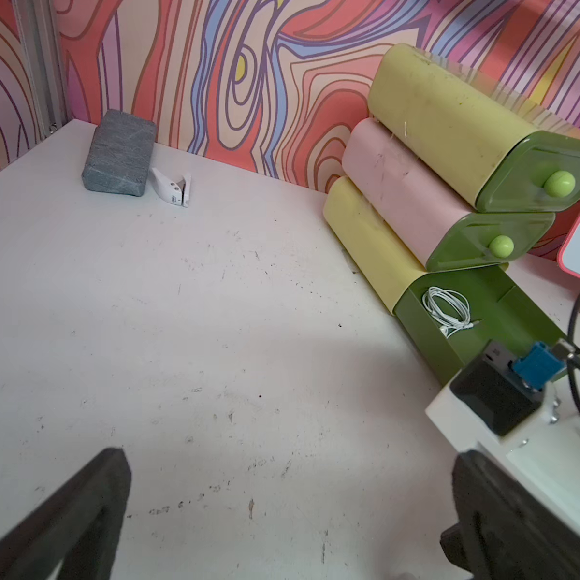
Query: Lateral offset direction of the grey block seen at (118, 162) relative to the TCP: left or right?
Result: Left.
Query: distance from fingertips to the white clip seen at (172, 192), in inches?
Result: 15 inches.
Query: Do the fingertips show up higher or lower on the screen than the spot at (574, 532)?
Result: Higher.
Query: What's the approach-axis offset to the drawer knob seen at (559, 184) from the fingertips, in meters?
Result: 0.25 meters.
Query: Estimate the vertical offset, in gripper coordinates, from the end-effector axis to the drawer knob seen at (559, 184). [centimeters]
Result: 3 centimeters up.
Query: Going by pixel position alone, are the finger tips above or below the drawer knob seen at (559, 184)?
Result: Below.
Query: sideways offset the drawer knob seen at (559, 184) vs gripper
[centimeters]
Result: 24 centimeters to the right.
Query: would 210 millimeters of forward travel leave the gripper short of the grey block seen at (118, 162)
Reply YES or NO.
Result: YES.
